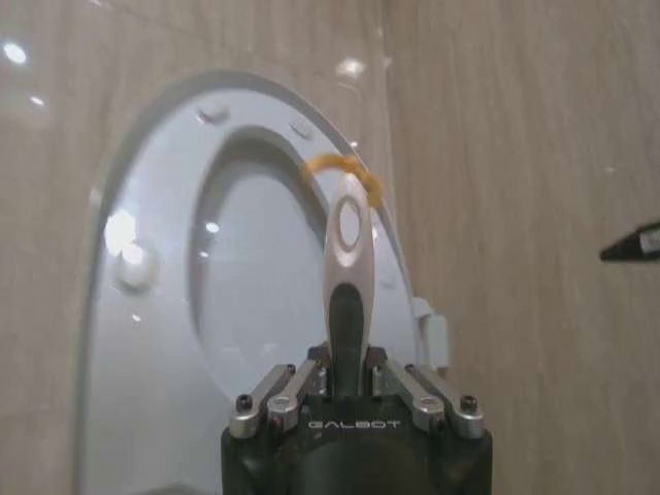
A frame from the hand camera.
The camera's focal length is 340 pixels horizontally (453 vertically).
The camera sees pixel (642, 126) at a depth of 49 centimetres.
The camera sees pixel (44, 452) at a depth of 51 centimetres.
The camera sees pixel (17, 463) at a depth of 49 centimetres.
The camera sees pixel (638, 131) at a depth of 49 centimetres.
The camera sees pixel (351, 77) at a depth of 95 centimetres.
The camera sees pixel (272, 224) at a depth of 49 centimetres.
